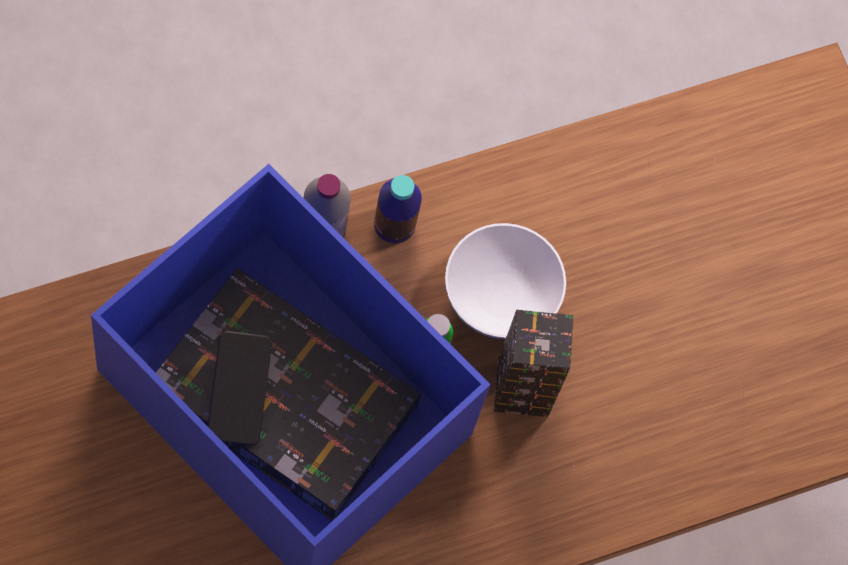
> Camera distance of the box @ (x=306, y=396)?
Roughly 3.29 metres.
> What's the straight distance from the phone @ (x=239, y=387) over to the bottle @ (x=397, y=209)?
Roughly 0.32 metres.
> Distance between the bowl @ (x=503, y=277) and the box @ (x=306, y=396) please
Roughly 0.33 metres.
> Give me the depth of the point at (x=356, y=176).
Roughly 4.40 metres.
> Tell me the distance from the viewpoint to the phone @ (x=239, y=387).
Roughly 3.25 metres.
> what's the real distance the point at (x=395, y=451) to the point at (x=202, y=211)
Roughly 1.13 metres.
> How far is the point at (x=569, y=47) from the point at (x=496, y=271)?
Roughly 1.17 metres.
